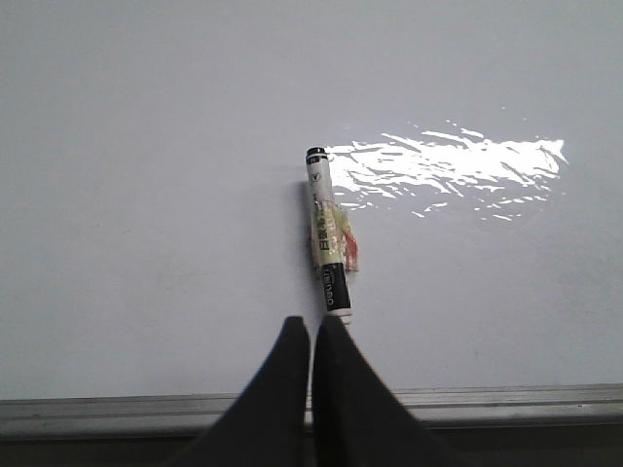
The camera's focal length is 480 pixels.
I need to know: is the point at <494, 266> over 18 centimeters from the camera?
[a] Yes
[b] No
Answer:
a
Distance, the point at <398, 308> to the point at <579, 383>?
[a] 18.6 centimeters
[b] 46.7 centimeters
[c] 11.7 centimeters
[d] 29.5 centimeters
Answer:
c
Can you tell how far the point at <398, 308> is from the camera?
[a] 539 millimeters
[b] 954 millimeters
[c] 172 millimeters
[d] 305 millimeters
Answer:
d
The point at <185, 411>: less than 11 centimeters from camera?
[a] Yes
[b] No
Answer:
b
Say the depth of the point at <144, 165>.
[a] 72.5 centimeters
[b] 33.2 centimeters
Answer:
b
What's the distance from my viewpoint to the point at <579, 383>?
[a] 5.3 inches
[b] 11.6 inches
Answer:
b
